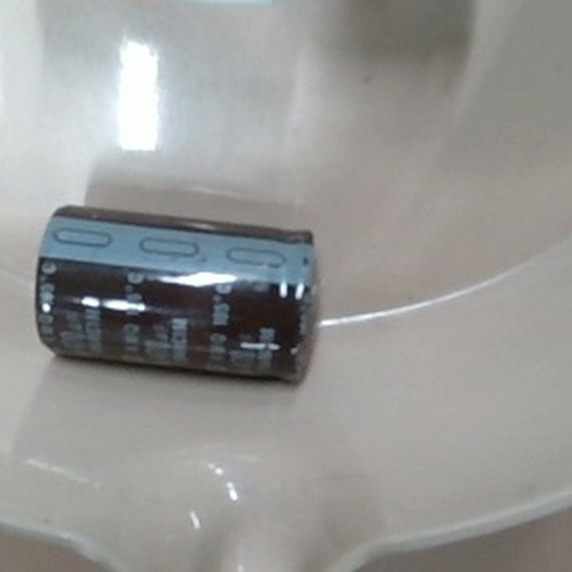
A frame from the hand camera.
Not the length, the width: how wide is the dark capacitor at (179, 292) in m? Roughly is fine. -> 0.03
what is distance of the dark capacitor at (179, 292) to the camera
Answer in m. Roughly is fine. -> 0.16
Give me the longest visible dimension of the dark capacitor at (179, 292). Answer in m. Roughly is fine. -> 0.06
